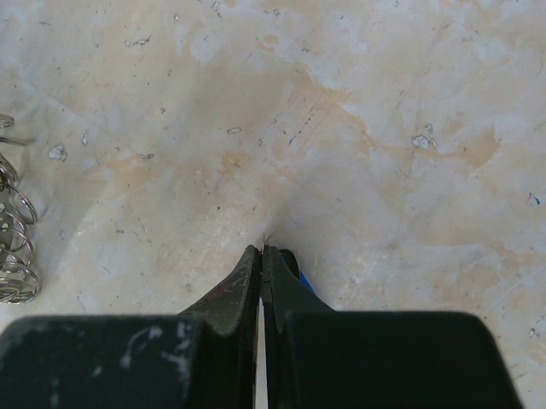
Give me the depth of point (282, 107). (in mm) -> About 154 millimeters
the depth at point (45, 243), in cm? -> About 15.9 centimeters
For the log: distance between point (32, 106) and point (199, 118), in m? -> About 0.081 meters
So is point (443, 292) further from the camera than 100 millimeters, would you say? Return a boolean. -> True
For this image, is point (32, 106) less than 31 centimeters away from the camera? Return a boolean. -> True
